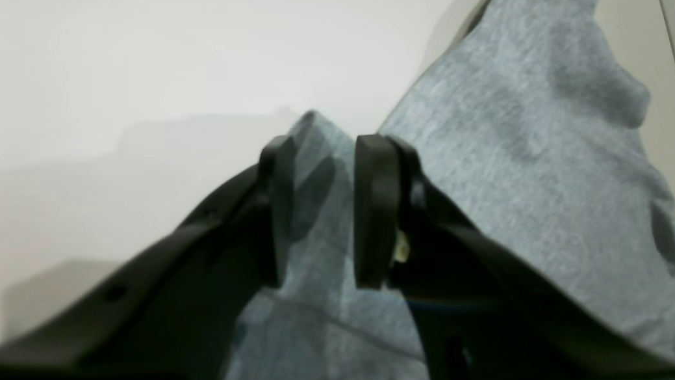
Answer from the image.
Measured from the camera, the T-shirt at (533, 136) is 24 cm away.
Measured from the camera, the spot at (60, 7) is 11 cm away.
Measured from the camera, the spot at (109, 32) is 12 cm away.
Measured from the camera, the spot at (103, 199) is 12 cm away.
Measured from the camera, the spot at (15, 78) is 10 cm away.
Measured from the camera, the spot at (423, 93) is 19 cm away.
